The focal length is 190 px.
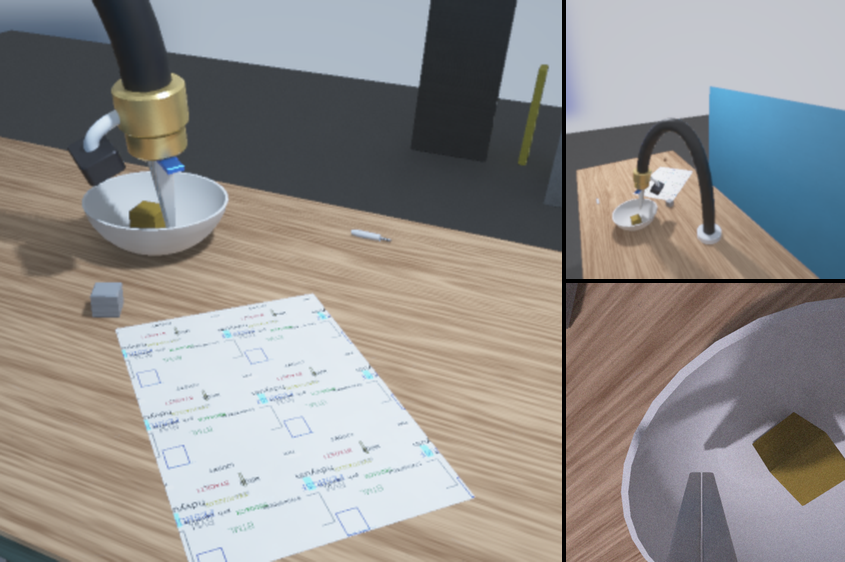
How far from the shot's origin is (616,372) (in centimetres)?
11.5

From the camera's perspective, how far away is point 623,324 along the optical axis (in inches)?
4.14

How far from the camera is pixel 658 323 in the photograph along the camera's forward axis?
0.107 meters

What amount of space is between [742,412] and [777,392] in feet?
0.083

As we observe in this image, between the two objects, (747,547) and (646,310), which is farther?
(747,547)

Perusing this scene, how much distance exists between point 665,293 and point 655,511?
0.120 m

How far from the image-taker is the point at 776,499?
155 millimetres

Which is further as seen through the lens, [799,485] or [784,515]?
[784,515]

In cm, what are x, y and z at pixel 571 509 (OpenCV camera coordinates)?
(-11.1, 7.2, 15.2)

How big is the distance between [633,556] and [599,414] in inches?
5.68

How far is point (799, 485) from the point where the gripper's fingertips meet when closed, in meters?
0.055

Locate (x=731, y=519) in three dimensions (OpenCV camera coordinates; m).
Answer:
(0.020, 0.074, 0.147)

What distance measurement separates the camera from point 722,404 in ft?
0.389

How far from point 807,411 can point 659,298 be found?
113 mm

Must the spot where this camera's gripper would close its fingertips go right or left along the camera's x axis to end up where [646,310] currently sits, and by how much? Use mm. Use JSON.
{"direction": "left", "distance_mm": 30}

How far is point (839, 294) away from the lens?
10.9 cm

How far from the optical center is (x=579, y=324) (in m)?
0.103

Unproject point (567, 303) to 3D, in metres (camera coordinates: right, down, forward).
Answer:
(-0.070, -0.061, 0.094)

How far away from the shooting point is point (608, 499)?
15.0 centimetres

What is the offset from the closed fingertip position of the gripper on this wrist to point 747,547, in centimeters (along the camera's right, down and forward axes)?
(3.3, 6.1, 2.9)

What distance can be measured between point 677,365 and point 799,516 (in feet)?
0.469

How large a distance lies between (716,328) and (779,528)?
15.0cm

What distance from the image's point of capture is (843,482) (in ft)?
0.459

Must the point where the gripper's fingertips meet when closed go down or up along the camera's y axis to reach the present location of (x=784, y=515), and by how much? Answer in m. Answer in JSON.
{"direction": "down", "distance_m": 0.041}

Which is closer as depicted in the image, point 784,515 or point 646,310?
point 646,310
